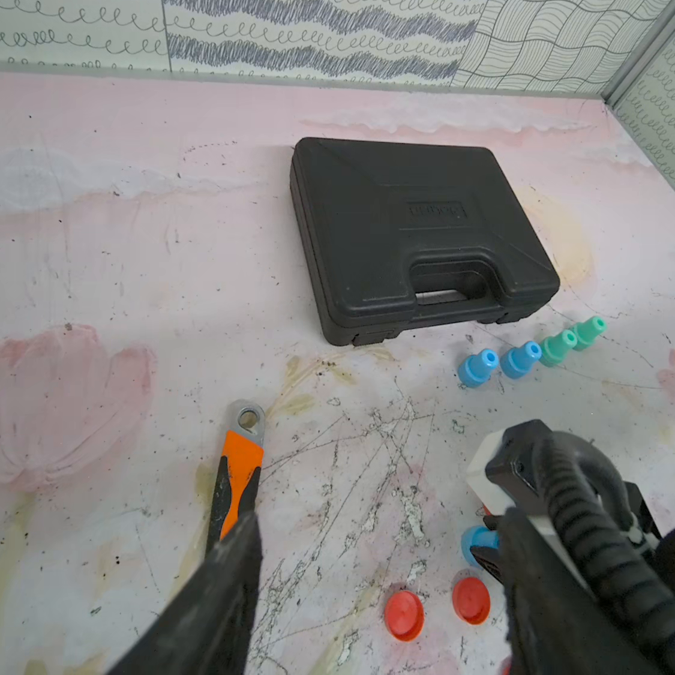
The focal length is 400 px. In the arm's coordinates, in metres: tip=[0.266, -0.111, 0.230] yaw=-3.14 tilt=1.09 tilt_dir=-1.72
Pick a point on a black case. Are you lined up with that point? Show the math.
Black case: pixel (411, 216)
Spot straight below the gripper: (291, 579)
Offset right in the image ~ 0.068 m
Offset up in the image ~ 0.261 m
Image right, in the arm's axes = (cos(yaw), sin(yaw)) = (cos(-3.14), sin(-3.14)) = (-1.000, -0.002)
Image up, in the arm's axes = (-sin(yaw), cos(yaw)) = (0.002, -1.000)
Move = offset right * image right + offset up * image up = 0.068 * (-1.000, -0.002) + 0.261 * (0.002, -1.000) = (-0.067, -0.261) m
New position = tip + move = (0.266, -0.111) + (-0.067, -0.261) = (0.199, -0.372) m
Distance to move = sqrt((-0.067)**2 + (-0.261)**2) = 0.269 m
Lined up (within 0.02 m)? 0.269 >= 0.02, so no
